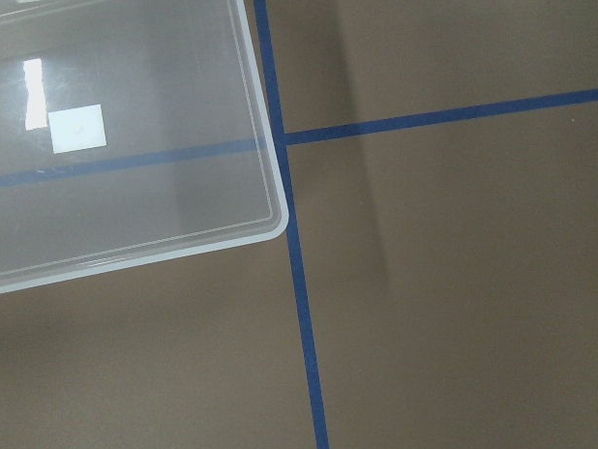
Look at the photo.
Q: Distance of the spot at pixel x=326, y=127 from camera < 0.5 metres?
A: yes
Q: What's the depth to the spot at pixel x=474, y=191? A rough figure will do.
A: 0.37 metres
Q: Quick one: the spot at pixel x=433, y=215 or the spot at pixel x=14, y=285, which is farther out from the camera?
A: the spot at pixel x=433, y=215
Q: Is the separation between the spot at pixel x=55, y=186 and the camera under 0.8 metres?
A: yes
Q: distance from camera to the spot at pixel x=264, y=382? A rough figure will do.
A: 0.37 metres
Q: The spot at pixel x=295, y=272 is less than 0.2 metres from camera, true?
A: no
